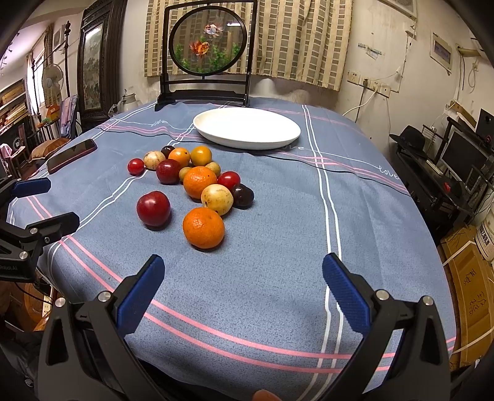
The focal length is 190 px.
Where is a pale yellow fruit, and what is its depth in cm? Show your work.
Pixel: (217, 199)
Edge pixels: (203, 191), (232, 206)
Size in the image = sqrt((232 - 203)^2 + (206 - 191)^2) = 33 px
Physical size ≈ 3.8 cm
Depth = focal length * physical size / size in the image = 190 * 3.8 / 33 = 21.9 cm
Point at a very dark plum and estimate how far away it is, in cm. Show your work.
Pixel: (242, 196)
Edge pixels: (240, 183), (245, 209)
Size in the image = sqrt((245 - 240)^2 + (209 - 183)^2) = 26 px
Physical size ≈ 3.4 cm
Depth = focal length * physical size / size in the image = 190 * 3.4 / 26 = 24.8 cm
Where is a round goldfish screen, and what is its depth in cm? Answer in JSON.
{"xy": [209, 40], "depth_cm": 48.7}
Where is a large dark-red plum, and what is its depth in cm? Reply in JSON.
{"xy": [153, 208], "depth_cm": 19.3}
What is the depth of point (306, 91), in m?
1.08
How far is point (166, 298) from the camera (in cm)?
13.8
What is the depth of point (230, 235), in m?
0.21
